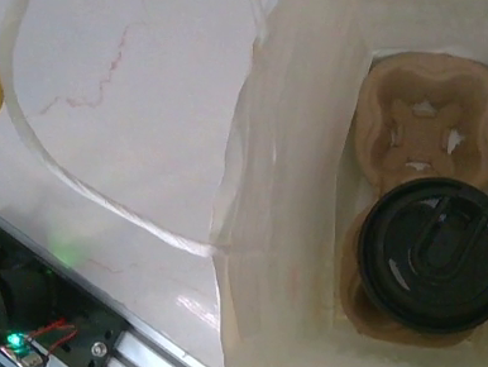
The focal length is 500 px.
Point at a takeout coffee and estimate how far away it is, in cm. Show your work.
Location: (438, 252)
Opposite edges: (430, 179), (446, 335)
Size in pixels = sqrt((446 - 430)^2 + (335 - 179)^2) = 157 px
Physical size: about 8.6 cm
Distance = focal length * physical size / size in pixels = 500 * 8.6 / 157 = 27.4 cm
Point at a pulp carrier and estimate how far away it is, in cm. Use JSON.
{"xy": [429, 115], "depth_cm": 40.0}
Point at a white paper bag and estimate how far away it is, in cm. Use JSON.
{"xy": [302, 115], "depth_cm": 25.1}
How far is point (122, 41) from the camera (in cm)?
48.1
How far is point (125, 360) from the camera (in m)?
0.475
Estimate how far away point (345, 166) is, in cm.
39.3
